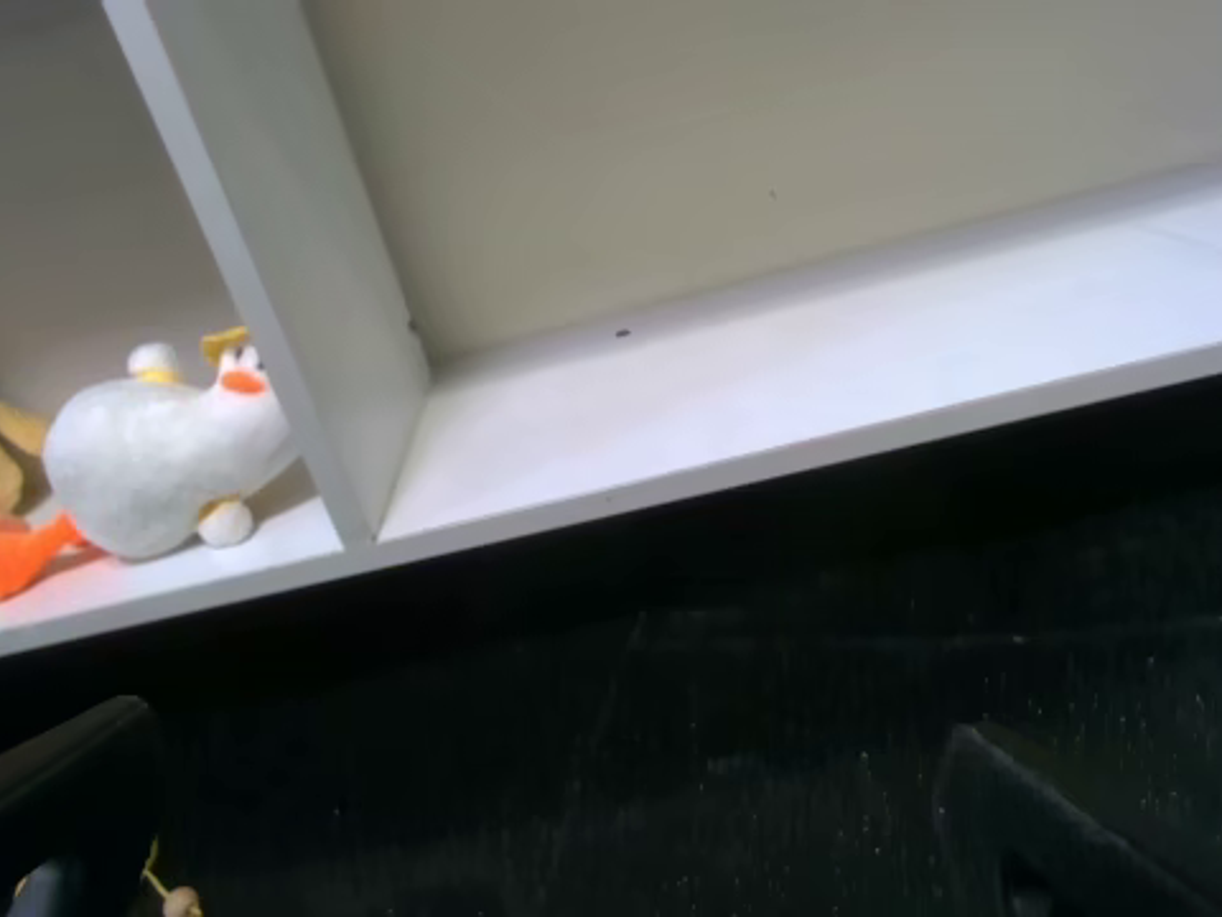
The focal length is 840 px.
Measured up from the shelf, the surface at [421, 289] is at 4.5 centimetres.
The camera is 15.1 centimetres above the shelf.
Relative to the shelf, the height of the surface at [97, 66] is 19.3 centimetres.
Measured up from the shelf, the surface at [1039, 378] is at 0.0 centimetres.
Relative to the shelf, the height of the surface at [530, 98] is 12.5 centimetres.
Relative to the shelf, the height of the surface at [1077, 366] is 0.0 centimetres.
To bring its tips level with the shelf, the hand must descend 8.1 centimetres.
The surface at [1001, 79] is 7.1 centimetres above the shelf.
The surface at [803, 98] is 8.8 centimetres above the shelf.
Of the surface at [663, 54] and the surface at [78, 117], the surface at [78, 117] is higher.
